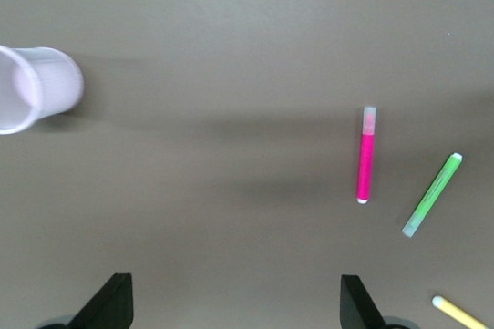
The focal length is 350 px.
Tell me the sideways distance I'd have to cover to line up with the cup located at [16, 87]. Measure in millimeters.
left 292 mm
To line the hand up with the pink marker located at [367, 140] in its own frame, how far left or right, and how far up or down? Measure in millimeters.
right 149 mm / up 47 mm
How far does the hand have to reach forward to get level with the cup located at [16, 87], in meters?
0.281 m
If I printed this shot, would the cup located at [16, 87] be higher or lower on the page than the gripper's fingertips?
higher
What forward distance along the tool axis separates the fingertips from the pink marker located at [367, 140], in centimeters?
29.8 cm
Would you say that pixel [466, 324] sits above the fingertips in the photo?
no
